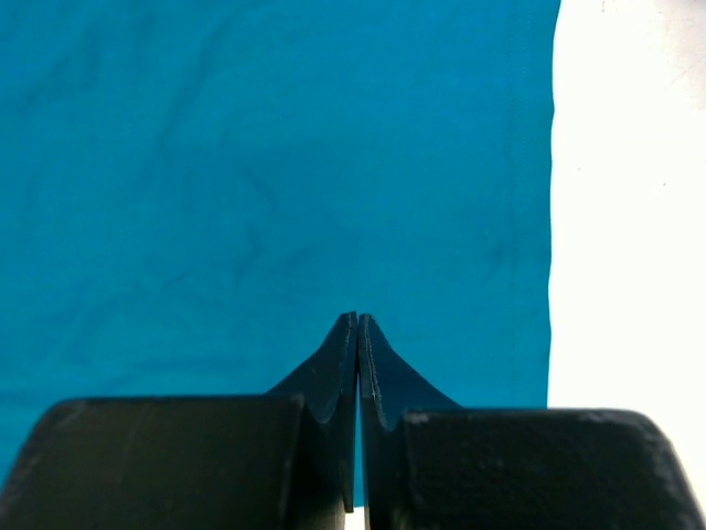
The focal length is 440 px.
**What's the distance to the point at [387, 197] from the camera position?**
Its depth is about 218mm.

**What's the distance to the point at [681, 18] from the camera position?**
Its depth is about 203mm.

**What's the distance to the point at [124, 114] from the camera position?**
Its depth is about 199mm.

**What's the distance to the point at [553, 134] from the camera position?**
Its depth is about 214mm.

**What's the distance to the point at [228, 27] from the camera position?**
Its depth is about 191mm.

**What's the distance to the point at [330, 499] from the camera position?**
Its depth is about 62mm.

